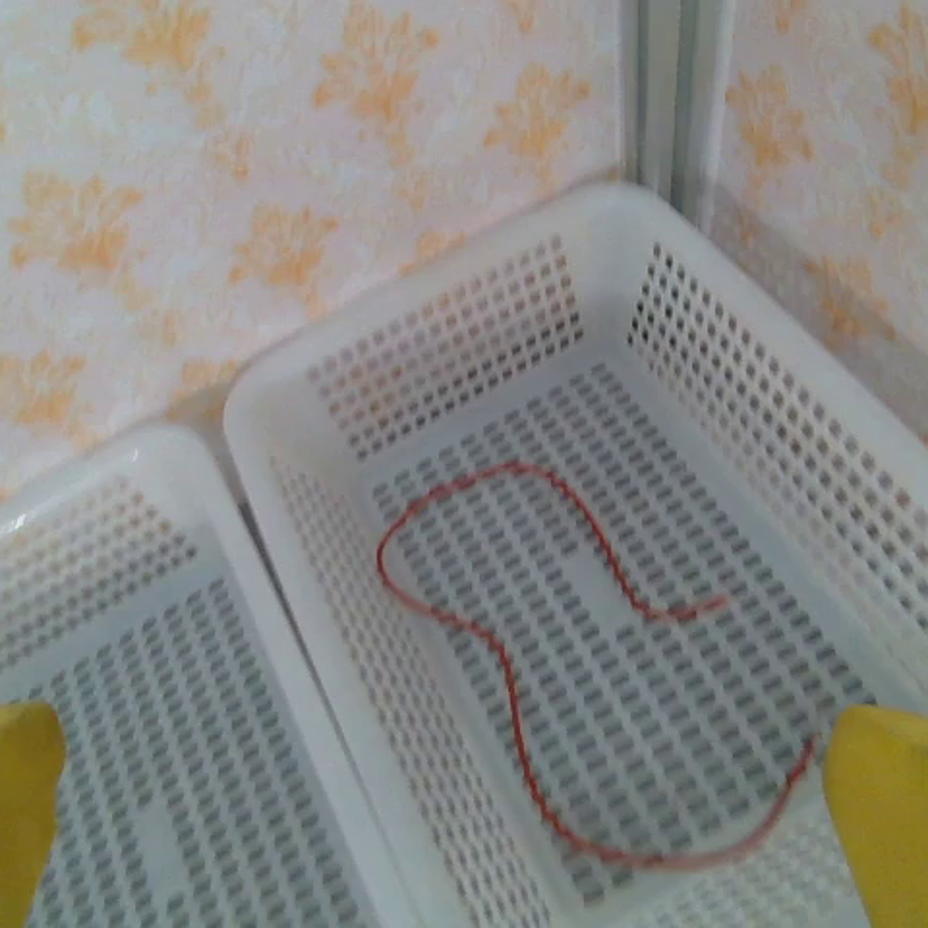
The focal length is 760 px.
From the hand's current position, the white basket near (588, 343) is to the right.
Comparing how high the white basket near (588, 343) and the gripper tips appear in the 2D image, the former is higher.
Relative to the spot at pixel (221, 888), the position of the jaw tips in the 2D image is higher.
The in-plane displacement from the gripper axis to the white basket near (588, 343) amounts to 0.091 m to the right and 0.073 m down.
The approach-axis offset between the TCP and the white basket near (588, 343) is 0.398 m.
